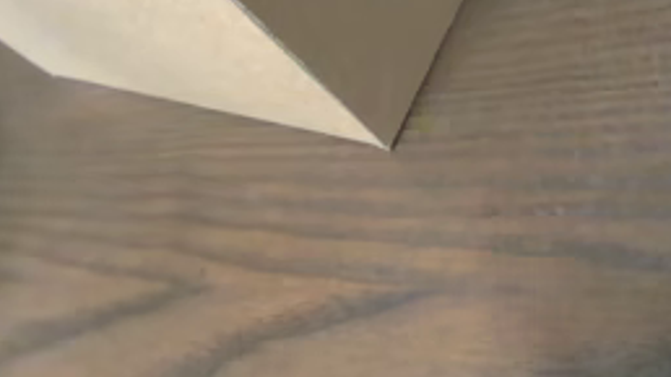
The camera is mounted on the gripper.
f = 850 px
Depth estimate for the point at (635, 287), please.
19.3 centimetres
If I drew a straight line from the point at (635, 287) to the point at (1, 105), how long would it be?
30.2 centimetres
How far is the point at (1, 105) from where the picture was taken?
39.1 centimetres
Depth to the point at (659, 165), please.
20.4 centimetres
